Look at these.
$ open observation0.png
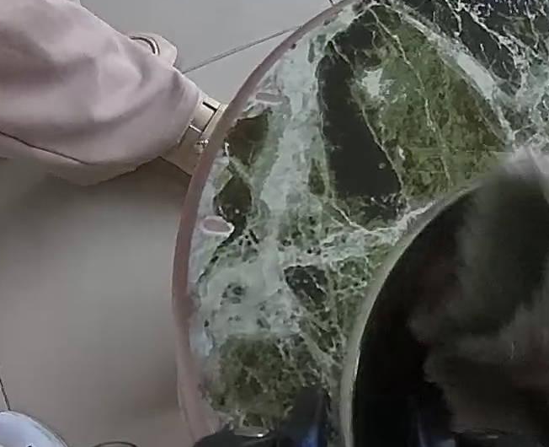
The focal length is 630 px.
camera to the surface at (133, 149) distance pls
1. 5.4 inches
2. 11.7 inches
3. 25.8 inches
3
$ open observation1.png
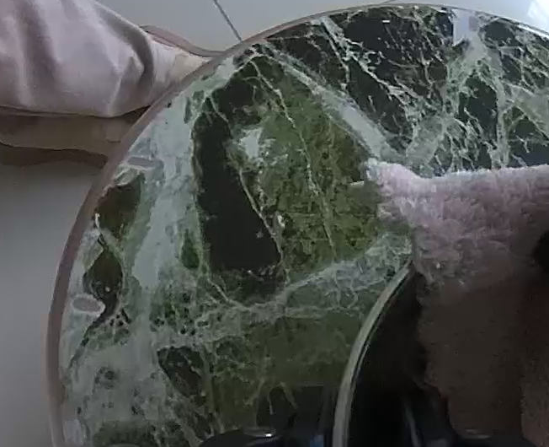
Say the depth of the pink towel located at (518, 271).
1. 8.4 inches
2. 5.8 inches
2
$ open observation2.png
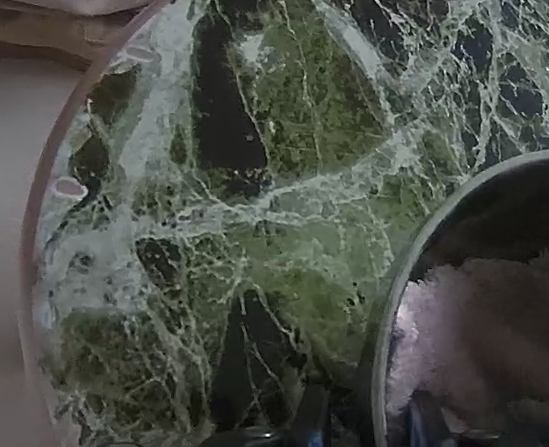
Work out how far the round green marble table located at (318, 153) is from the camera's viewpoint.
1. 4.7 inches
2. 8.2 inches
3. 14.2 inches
2
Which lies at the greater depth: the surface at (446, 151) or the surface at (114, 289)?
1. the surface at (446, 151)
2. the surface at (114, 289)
1
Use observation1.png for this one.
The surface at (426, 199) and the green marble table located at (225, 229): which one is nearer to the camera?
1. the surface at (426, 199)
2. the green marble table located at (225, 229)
1
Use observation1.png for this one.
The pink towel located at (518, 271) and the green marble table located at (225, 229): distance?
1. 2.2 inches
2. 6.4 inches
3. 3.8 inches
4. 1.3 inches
3
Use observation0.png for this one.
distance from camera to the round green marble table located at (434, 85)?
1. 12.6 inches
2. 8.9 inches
2
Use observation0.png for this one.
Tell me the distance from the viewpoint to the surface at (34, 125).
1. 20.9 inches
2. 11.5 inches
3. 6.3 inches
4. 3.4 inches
1
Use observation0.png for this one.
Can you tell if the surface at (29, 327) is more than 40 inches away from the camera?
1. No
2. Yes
1
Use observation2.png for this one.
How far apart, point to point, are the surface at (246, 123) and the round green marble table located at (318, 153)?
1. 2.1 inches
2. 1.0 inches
2
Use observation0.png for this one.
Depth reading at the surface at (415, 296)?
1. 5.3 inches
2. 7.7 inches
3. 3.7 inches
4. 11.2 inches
1
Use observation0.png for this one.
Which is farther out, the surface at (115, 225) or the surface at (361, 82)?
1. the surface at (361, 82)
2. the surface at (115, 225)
2
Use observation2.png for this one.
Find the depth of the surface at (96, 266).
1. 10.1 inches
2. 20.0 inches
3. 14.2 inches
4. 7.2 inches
4
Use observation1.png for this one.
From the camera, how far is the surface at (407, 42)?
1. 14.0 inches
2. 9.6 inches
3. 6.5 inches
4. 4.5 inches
2
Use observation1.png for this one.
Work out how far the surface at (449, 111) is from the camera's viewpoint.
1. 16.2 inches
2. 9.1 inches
2
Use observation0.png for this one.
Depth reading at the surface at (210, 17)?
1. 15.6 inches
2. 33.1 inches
2
